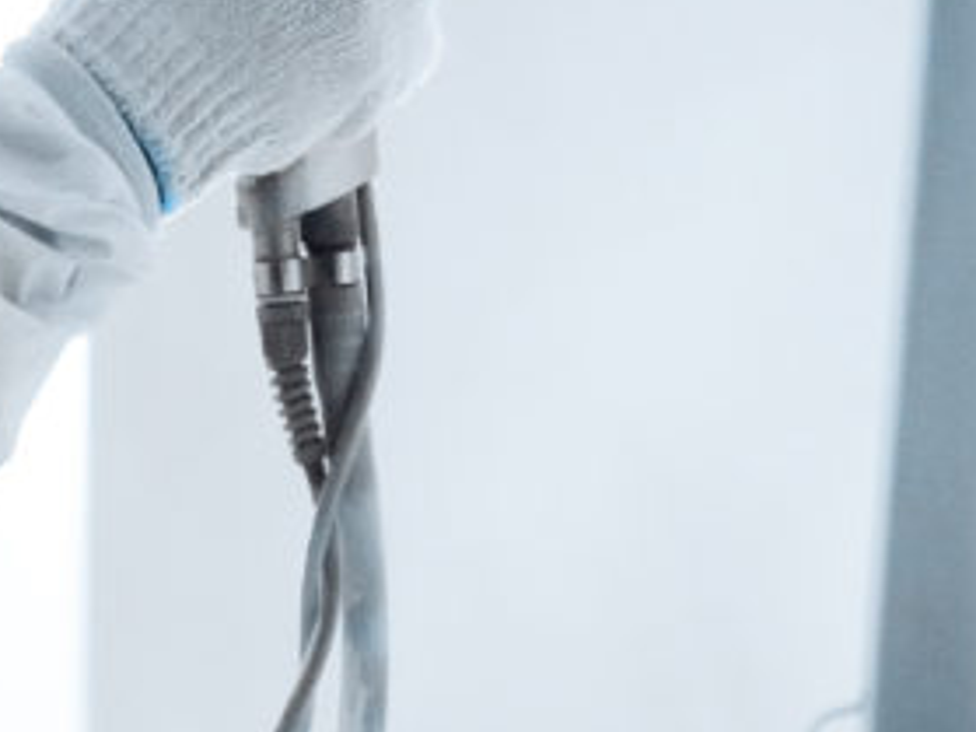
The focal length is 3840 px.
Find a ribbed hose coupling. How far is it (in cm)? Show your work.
Position in the image: (292, 348)
Edges: (278, 229), (313, 485)
Span in the image = sqrt((313 - 278)^2 + (485 - 229)^2) = 258 px
Physical span ≈ 7.0 cm
Distance = focal length * physical span / span in the image = 3840 * 7.0 / 258 = 104.2 cm
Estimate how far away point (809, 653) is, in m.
1.311
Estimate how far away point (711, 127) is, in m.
1.359
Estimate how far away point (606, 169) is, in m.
1.373
